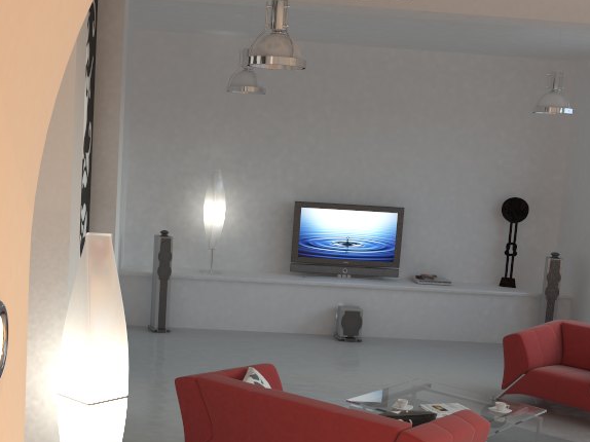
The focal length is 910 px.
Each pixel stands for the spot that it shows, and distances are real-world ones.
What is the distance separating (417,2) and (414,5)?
3cm

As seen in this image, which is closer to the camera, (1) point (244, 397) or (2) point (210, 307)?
(1) point (244, 397)

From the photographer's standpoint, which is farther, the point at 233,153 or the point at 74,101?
the point at 233,153

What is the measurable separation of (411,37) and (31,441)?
286 inches

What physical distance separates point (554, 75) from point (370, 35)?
219 cm

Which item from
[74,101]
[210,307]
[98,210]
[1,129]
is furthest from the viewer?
[210,307]

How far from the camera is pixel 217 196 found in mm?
10933

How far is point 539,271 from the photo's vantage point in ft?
39.0

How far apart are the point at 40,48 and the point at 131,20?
31.0 ft

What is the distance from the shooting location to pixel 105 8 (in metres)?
6.82

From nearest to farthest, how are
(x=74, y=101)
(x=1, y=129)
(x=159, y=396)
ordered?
(x=1, y=129), (x=74, y=101), (x=159, y=396)

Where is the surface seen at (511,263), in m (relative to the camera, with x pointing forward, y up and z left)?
(11.59, -0.54, -2.71)

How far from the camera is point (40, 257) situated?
13.7ft

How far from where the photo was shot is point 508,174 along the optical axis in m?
11.7

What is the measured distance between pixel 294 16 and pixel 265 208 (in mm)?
2894

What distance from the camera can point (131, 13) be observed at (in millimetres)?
9678

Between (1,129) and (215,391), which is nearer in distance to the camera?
(1,129)

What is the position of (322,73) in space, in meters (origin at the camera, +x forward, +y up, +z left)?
(11.35, 1.80, -0.33)

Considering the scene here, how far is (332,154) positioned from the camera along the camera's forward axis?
451 inches

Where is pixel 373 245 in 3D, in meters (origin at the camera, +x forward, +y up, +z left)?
(11.36, -0.30, -0.97)

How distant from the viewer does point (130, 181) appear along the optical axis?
11181mm

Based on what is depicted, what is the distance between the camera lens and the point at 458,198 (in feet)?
38.3

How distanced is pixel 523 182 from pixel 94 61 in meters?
6.70
